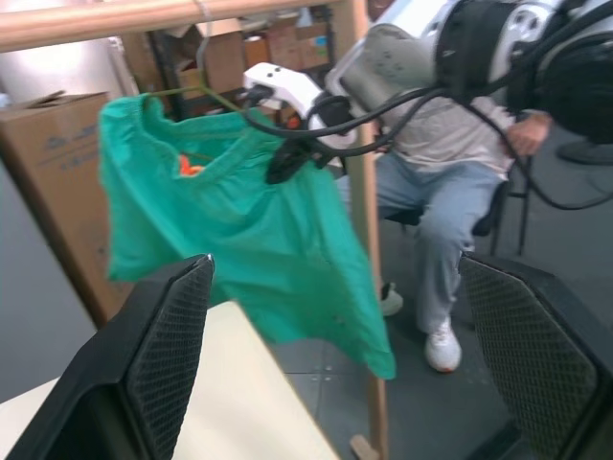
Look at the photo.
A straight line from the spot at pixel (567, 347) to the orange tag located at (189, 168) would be 0.429 m long.
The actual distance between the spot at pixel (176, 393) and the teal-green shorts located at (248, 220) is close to 0.375 m.
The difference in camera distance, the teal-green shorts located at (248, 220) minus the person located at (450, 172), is -0.693 m.
